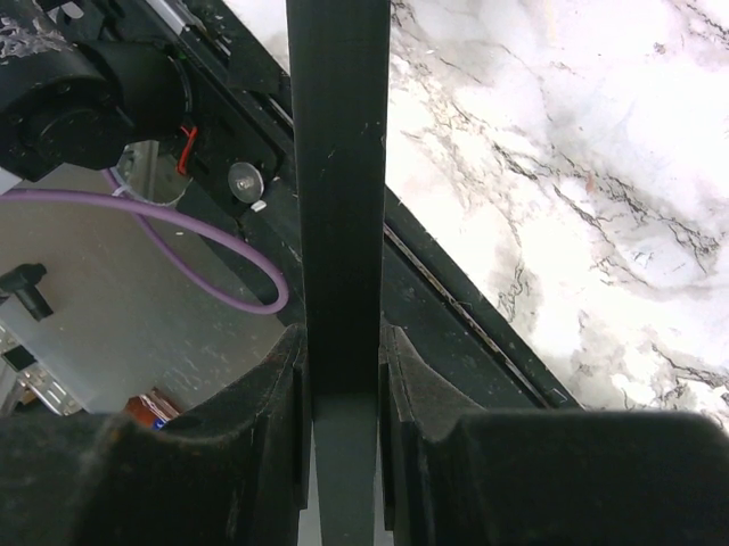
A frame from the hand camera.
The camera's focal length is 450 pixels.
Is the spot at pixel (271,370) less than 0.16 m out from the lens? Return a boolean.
true
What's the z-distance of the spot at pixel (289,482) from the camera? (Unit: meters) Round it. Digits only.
0.09
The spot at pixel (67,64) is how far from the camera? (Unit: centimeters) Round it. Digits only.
21
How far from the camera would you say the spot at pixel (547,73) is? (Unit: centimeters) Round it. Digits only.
23
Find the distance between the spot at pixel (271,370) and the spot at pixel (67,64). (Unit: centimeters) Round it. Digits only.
20
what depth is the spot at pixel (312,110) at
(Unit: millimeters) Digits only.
93
